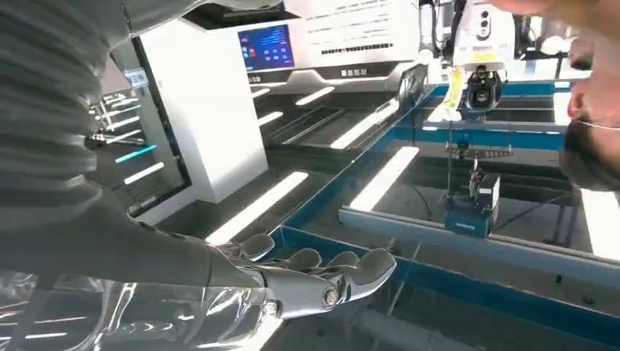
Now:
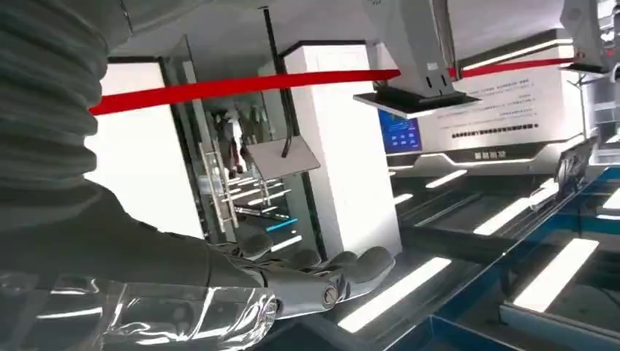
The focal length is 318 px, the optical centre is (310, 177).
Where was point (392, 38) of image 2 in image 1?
out of view
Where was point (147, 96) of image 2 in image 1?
out of view
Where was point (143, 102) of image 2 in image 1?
out of view
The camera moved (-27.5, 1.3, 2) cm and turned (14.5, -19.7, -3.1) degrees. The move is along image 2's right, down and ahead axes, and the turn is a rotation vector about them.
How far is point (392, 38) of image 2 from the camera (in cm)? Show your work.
In image 1: out of view, so can't triangulate
Depth ≈ 133.1 cm
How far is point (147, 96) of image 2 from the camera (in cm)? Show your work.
In image 1: out of view, so can't triangulate
Depth ≈ 89.0 cm
